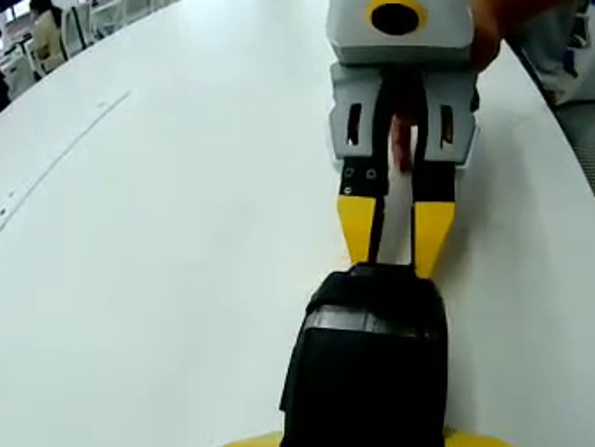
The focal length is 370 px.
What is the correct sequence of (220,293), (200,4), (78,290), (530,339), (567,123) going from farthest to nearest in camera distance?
(200,4), (567,123), (78,290), (220,293), (530,339)

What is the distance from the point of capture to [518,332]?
6.54 inches

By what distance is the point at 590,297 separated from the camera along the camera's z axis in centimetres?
16.9

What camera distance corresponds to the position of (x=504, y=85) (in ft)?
1.26

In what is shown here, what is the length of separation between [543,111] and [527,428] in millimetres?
344

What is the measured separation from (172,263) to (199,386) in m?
0.09

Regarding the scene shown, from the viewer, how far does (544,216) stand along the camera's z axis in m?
0.22

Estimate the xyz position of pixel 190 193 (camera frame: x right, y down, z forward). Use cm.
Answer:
(-8.8, -2.5, 29.6)

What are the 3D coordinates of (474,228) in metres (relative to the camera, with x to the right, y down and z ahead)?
(0.115, 0.002, 0.224)

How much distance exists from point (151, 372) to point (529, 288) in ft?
0.73

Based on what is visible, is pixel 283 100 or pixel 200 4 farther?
pixel 200 4

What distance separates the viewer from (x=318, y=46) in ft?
1.74

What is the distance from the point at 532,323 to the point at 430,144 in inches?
4.55

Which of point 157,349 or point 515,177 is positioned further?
point 515,177

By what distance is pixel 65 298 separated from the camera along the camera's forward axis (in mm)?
238

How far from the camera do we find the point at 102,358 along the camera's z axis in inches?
7.80

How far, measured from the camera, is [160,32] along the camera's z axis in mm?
867

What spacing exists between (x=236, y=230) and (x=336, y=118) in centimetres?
10.2

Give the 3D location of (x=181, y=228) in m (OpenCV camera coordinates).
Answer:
(-0.087, 0.003, 0.268)

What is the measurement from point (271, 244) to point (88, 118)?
43.6 centimetres

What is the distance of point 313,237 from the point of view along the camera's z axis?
240 mm

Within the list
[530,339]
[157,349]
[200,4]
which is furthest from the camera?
[200,4]

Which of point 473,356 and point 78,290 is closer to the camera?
point 473,356
